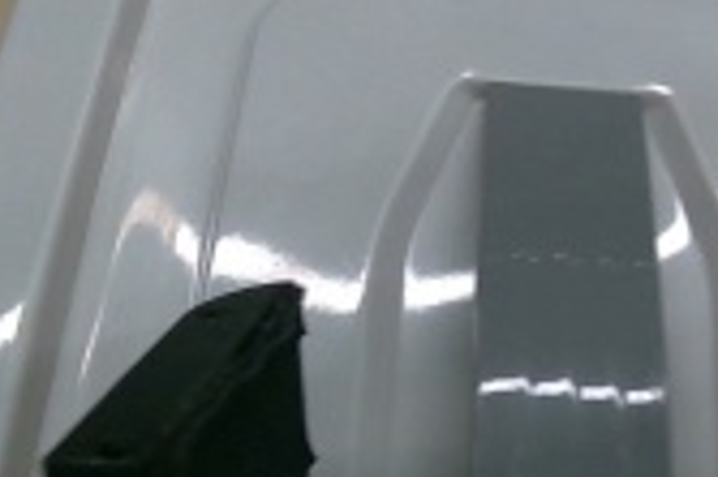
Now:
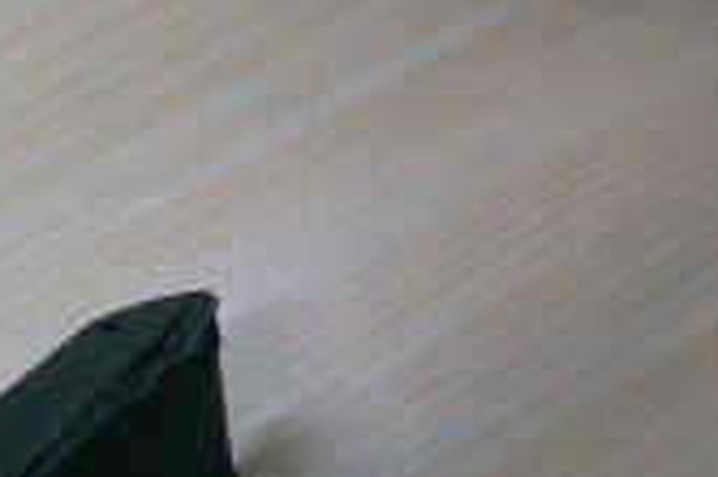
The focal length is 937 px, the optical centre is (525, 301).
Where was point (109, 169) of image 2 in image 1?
out of view
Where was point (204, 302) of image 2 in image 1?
on the gripper
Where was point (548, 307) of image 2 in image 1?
out of view
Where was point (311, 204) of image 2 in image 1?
out of view
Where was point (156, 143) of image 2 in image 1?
out of view
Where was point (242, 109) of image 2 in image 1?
out of view
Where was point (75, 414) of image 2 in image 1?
on the gripper
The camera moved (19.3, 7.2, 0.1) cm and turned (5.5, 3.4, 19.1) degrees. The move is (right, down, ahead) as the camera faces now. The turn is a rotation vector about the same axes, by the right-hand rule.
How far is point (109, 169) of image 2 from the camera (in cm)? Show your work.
In image 1: out of view, so can't triangulate
Depth by eye ≈ 12.4 cm
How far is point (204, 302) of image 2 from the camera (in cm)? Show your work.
In image 1: it moves with the camera, so can't triangulate
Depth by eye ≈ 8.8 cm
